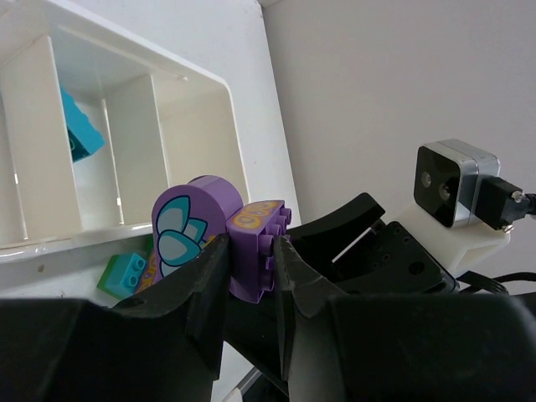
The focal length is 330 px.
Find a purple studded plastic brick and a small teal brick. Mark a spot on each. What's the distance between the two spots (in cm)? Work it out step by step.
Purple studded plastic brick: at (261, 221), depth ≈ 15.1 cm
Small teal brick: at (121, 275), depth ≈ 27.2 cm
Difference across the image ≈ 13.0 cm
Depth difference = 27.2 − 15.1 = 12.1 cm
Straight-line distance = √(difference across the image² + depth difference²) = √(13.0² + 12.1²) = 17.8 cm
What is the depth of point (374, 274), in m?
0.165
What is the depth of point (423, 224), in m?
0.195
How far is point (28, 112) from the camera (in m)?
0.216
